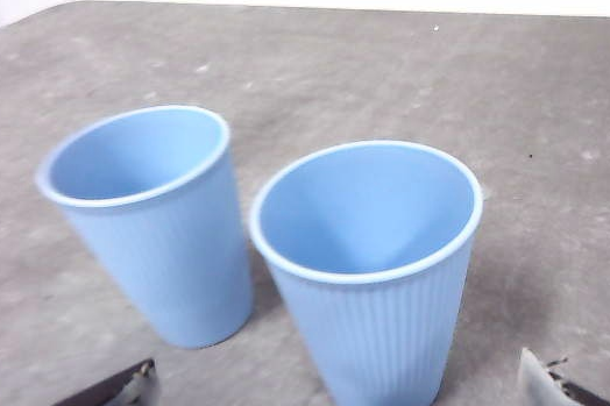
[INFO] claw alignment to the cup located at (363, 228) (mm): 9 right and 6 up
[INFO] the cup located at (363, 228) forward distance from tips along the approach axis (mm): 112
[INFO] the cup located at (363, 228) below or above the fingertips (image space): above
